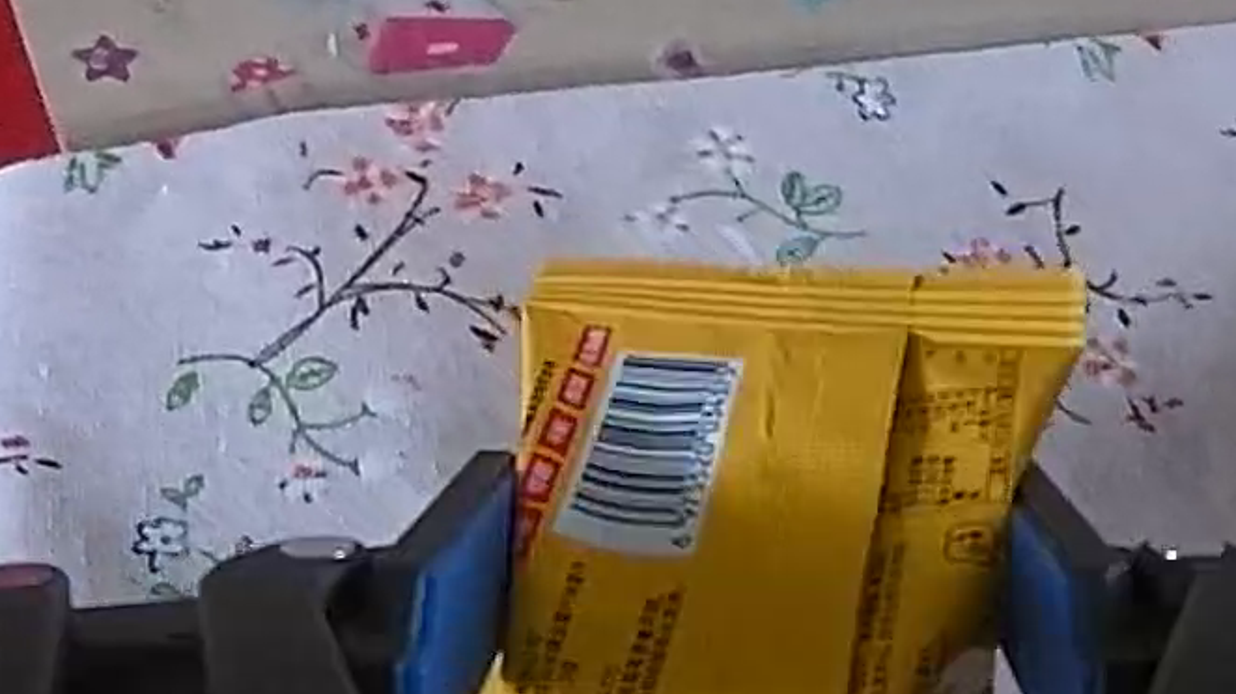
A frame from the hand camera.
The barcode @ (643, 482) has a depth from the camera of 13.7 cm.
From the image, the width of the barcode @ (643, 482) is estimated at 1.3 cm.
